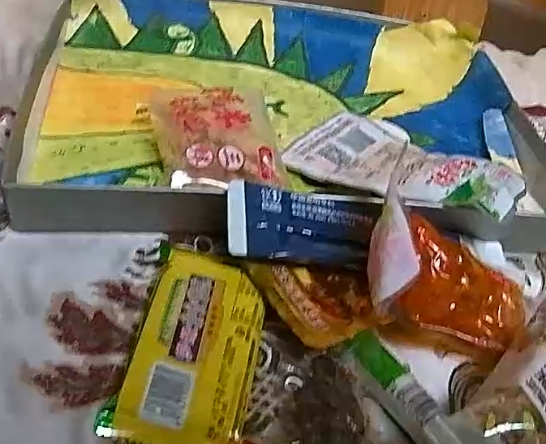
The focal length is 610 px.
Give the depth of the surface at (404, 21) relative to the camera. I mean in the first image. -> about 20.3 in
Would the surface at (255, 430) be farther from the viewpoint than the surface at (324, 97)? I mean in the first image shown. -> no
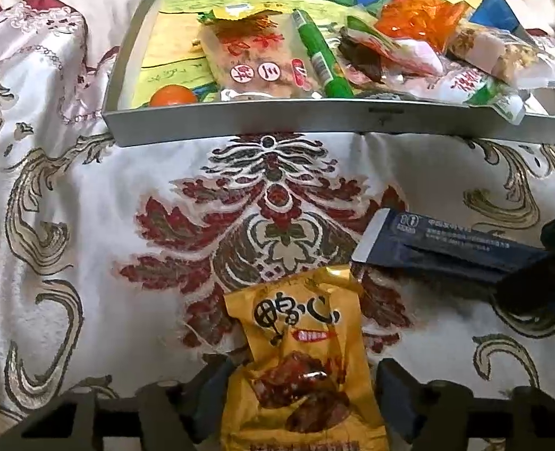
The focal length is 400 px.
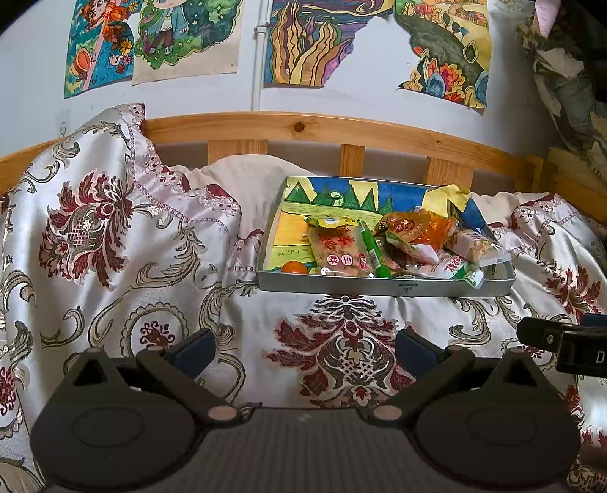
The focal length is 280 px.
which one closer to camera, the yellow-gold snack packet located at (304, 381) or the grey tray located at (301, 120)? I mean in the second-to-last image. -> the yellow-gold snack packet
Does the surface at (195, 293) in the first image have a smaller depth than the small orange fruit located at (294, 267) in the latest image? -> yes
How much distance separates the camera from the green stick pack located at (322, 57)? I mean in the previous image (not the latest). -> about 10.7 in
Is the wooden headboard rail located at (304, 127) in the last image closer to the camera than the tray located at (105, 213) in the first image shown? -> no
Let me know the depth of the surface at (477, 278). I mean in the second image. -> about 6.8 in
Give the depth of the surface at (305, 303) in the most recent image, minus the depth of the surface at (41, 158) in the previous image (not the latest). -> 4.5 in
